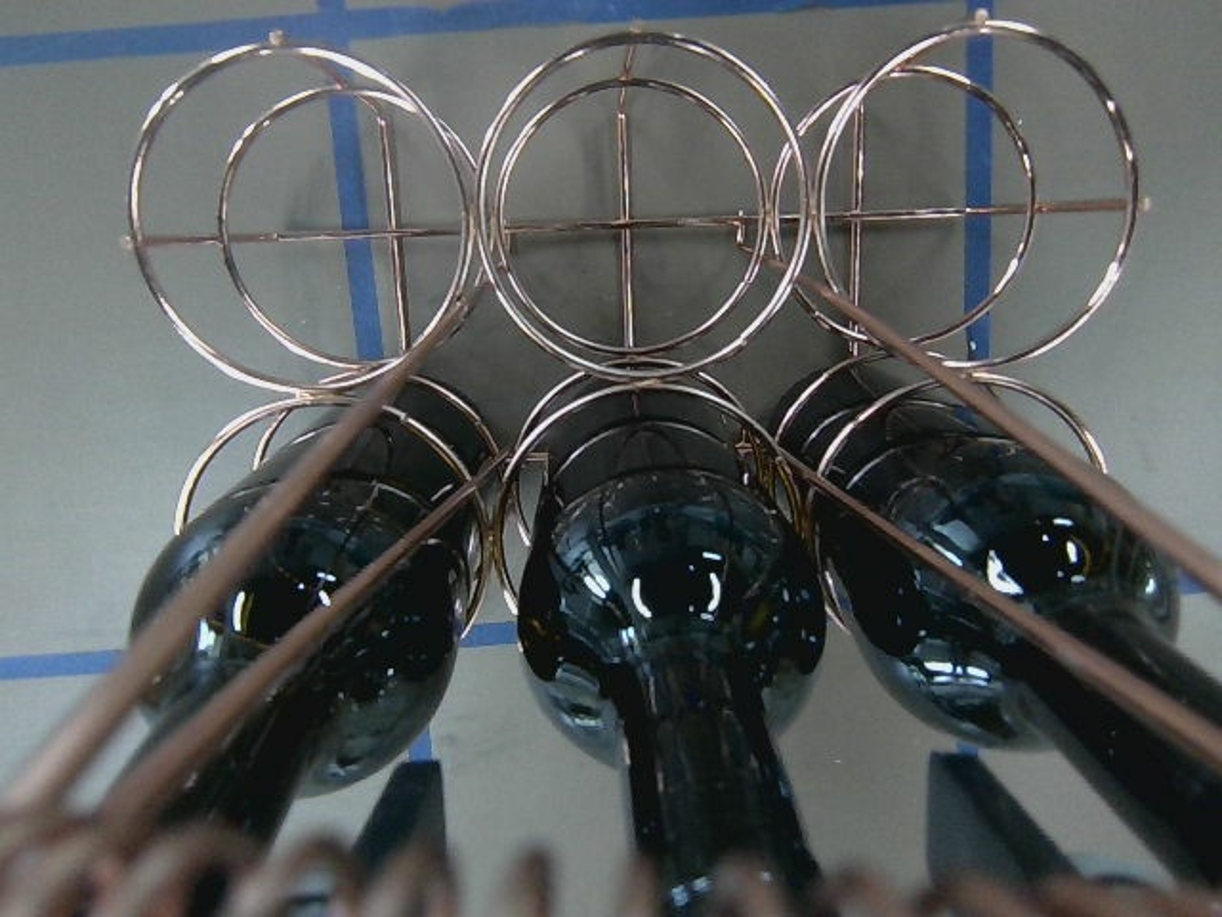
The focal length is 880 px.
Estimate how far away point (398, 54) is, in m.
0.317
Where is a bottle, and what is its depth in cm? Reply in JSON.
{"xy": [673, 610], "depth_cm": 17.5}
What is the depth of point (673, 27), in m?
0.316
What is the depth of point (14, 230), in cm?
32.7
